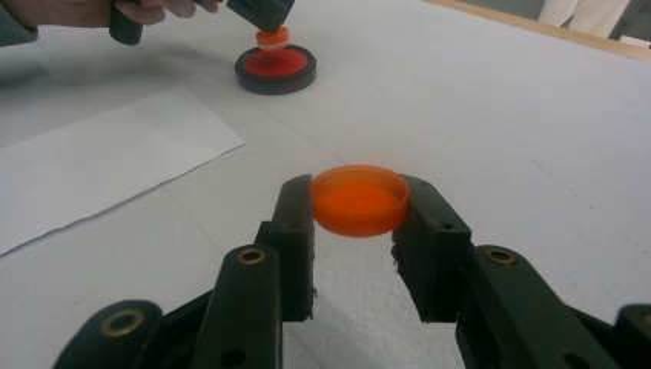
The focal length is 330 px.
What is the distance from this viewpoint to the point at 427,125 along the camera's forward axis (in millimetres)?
238

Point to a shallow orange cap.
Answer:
(358,199)

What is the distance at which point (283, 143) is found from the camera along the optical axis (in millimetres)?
224

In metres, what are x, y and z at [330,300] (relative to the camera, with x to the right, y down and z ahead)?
(0.003, 0.051, 0.147)

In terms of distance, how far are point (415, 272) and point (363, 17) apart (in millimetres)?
370

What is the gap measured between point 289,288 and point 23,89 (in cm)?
33.2

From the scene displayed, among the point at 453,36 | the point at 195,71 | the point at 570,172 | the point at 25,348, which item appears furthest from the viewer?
the point at 453,36

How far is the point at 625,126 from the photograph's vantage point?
235mm

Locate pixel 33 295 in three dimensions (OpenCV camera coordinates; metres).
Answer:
(-0.132, 0.050, 0.150)

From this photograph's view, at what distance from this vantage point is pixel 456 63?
0.996ft

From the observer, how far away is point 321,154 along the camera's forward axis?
0.710 ft

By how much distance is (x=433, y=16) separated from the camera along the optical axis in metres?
0.39

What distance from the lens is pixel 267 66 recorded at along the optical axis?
0.28 metres

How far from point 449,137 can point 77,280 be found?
0.742 ft

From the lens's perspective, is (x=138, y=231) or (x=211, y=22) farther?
(x=211, y=22)

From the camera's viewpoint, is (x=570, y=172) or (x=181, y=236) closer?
(x=181, y=236)

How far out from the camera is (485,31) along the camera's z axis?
0.35 metres

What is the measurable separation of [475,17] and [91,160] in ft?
1.33
